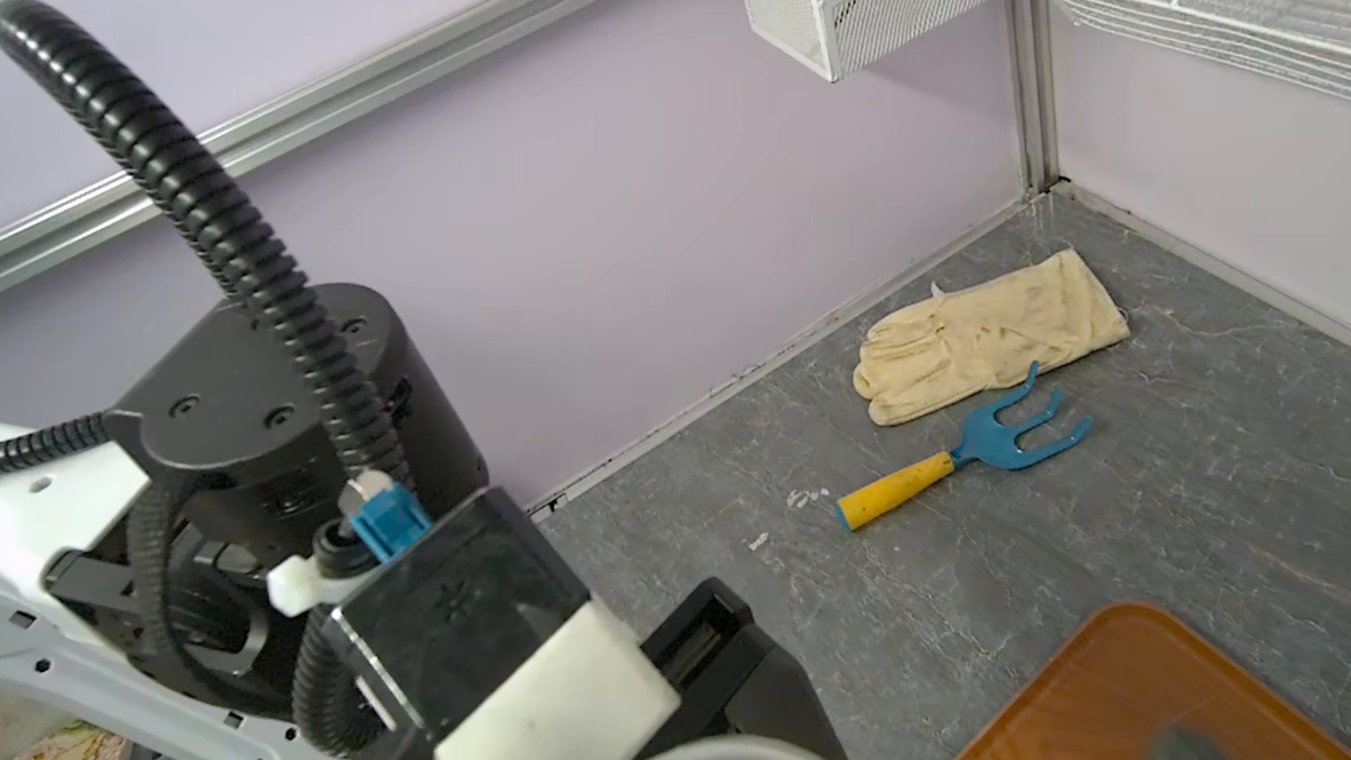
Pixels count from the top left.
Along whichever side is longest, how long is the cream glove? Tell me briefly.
The estimated length of the cream glove is 9.6 in.
